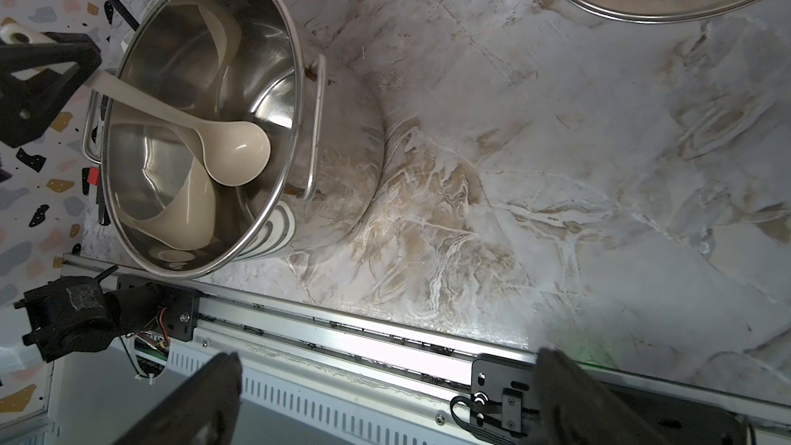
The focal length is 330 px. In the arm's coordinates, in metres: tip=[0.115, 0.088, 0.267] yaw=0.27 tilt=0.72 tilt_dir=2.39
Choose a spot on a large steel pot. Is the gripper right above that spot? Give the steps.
Large steel pot: pixel (305, 201)
Going straight down, the gripper lands at: (498, 272)
Error right in the image ≈ -0.136 m
Error up in the image ≈ 0.059 m
Image right, in the arm's axes = (cos(yaw), sin(yaw)) = (cos(0.27), sin(0.27)) = (0.964, 0.267)
Image up, in the arm's axes = (-sin(yaw), cos(yaw)) = (-0.267, 0.964)
Move = error right × image right + error up × image up = -0.136 × (0.964, 0.267) + 0.059 × (-0.267, 0.964) = (-0.147, 0.021) m
New position = tip + move = (0.115, 0.088) + (-0.147, 0.021) = (-0.032, 0.109) m
Length of the move = √((-0.147)² + 0.021²) = 0.148 m
Lined up (within 0.02 m)? 0.148 ≥ 0.02, so no
